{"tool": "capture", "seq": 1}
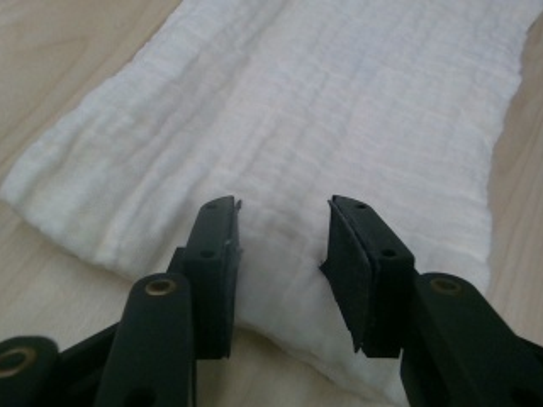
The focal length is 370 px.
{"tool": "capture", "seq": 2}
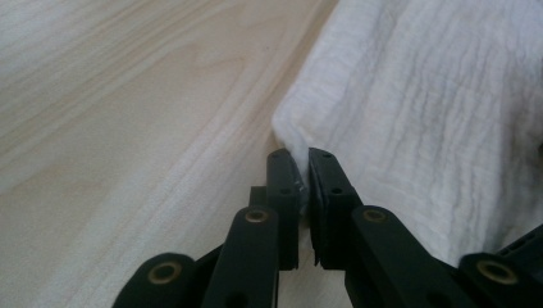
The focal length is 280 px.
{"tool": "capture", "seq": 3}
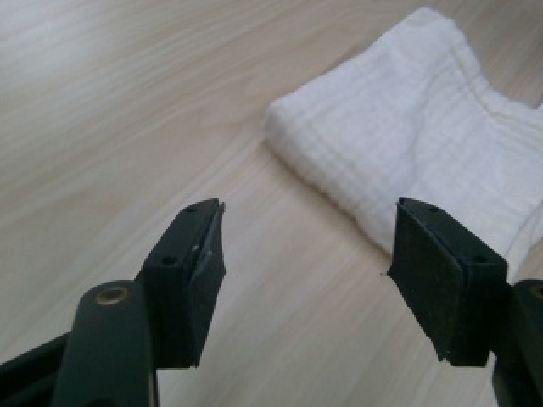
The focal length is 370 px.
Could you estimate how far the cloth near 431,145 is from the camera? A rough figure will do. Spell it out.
twenty-one centimetres
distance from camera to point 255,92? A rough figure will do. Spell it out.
twenty-two centimetres
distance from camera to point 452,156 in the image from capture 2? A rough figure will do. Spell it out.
fourteen centimetres
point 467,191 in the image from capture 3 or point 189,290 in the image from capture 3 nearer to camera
point 189,290 in the image from capture 3
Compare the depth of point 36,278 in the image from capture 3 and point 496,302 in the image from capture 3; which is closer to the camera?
point 496,302 in the image from capture 3
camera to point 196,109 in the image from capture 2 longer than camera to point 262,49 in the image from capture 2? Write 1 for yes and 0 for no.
0
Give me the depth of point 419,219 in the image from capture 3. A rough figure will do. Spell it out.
nine centimetres
